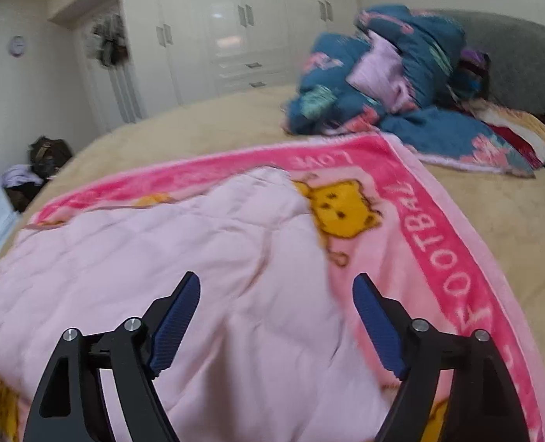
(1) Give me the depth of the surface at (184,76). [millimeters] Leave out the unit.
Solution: 1928
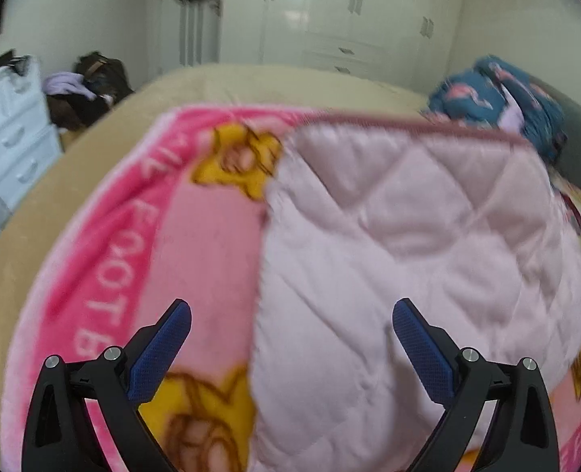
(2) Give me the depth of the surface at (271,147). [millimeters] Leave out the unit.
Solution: 400
